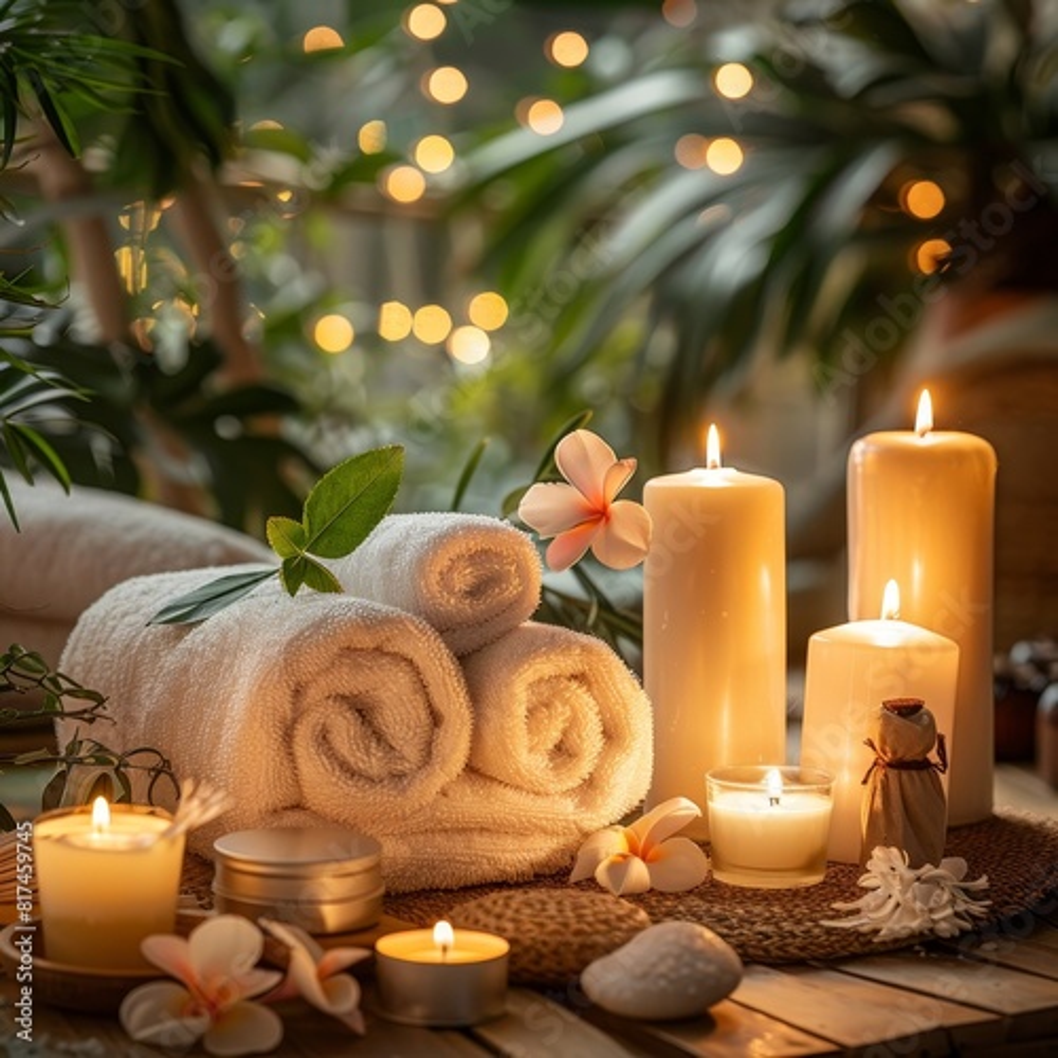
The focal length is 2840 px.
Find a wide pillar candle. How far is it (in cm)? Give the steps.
Position in the image: (934, 568)
Opposite edges: (925, 394), (984, 817)
Apparent size = √((984 - 925)² + (817 - 394)²) = 427 px
Actual size ≈ 21.6 cm
Depth = focal length · actual size / apparent size = 2840 · 21.6 / 427 = 143.7 cm
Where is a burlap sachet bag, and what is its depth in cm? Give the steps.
Position in the image: (906, 783)
Opposite edges: (902, 699), (908, 864)
Apparent size = √((908 - 902)² + (864 - 699)²) = 165 px
Actual size ≈ 7.5 cm
Depth = focal length · actual size / apparent size = 2840 · 7.5 / 165 = 129.1 cm
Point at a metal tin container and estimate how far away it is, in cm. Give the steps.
Position in the image: (301, 877)
Opposite edges: (216, 868), (381, 885)
Apparent size = √((381 - 216)² + (885 - 868)²) = 166 px
Actual size ≈ 6.9 cm
Depth = focal length · actual size / apparent size = 2840 · 6.9 / 166 = 118.0 cm
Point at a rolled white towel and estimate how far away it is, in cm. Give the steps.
Position in the image: (280, 699)
Opposite edges: (64, 652), (466, 745)
Apparent size = √((466 - 64)² + (745 - 652)²) = 413 px
Actual size ≈ 18.5 cm
Depth = focal length · actual size / apparent size = 2840 · 18.5 / 413 = 127.2 cm
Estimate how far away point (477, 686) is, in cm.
129.7
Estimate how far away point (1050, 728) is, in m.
1.631
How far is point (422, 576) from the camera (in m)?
1.293
